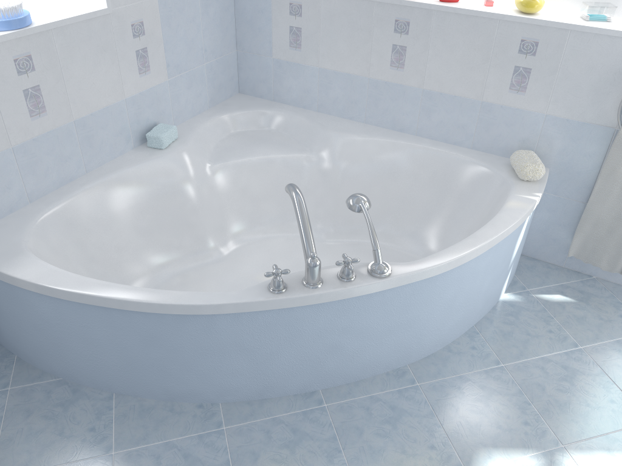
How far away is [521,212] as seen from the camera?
1927 mm

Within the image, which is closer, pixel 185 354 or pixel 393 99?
pixel 185 354

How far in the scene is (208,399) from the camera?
1752mm

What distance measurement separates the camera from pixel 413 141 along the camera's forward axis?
238 centimetres

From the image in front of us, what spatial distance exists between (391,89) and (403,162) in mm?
327

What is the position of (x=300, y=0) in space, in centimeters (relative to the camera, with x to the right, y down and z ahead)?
(-5, -103, 238)

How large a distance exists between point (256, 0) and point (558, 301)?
1.88 m

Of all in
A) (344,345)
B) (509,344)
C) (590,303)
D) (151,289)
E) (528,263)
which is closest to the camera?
(151,289)

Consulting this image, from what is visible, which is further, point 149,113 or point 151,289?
point 149,113

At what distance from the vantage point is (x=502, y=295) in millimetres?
2234

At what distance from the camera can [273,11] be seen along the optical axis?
2.47 m

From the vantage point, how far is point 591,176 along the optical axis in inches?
84.5

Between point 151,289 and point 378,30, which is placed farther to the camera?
point 378,30

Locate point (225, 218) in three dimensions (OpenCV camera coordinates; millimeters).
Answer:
(-383, -64, 2401)

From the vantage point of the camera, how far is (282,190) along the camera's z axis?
97.4 inches

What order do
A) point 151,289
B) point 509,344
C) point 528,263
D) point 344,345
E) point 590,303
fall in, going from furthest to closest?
point 528,263 → point 590,303 → point 509,344 → point 344,345 → point 151,289

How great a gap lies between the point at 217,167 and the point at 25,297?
98 cm

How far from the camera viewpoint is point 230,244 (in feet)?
7.88

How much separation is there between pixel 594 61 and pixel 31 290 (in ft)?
6.68

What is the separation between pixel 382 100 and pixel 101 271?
139cm

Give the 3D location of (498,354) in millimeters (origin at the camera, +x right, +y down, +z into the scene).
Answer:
(687, 445, 1968)

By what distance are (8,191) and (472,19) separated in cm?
179

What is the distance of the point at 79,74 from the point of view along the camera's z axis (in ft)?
6.26
